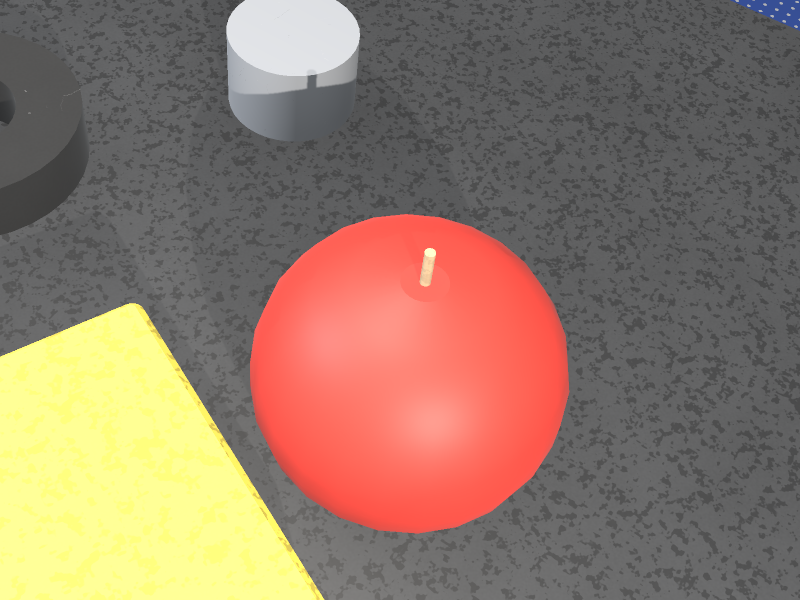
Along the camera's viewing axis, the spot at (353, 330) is 25.4 centimeters out.
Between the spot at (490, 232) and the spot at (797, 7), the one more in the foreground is the spot at (490, 232).
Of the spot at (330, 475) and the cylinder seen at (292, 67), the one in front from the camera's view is the spot at (330, 475).
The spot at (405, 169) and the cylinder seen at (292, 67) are 4.9 centimeters apart.
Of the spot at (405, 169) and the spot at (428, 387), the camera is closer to the spot at (428, 387).
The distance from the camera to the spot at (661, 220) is 37.4 centimeters.
